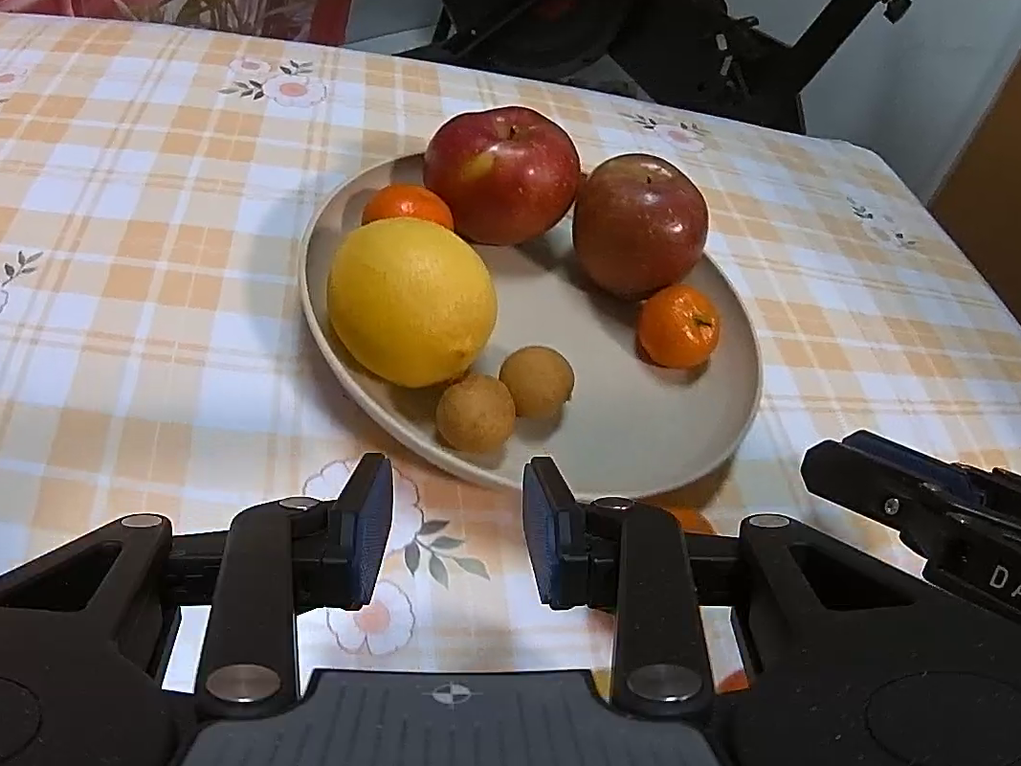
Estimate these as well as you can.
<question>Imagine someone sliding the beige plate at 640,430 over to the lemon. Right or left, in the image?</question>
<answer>left</answer>
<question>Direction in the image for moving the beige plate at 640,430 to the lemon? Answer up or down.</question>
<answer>up</answer>
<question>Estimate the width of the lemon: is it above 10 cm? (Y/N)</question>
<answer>N</answer>
